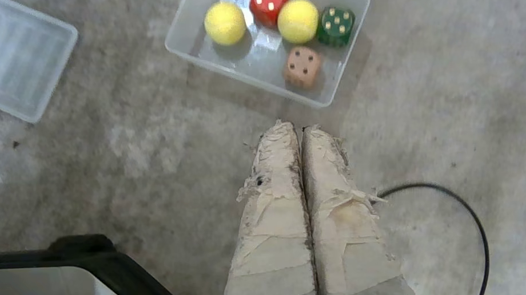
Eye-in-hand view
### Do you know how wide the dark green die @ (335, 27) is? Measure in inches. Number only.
2

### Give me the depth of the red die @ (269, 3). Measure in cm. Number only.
56

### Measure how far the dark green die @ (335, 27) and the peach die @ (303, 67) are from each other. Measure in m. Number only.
0.08

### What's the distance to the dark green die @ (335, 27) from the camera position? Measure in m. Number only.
0.55

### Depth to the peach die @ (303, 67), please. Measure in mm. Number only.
550

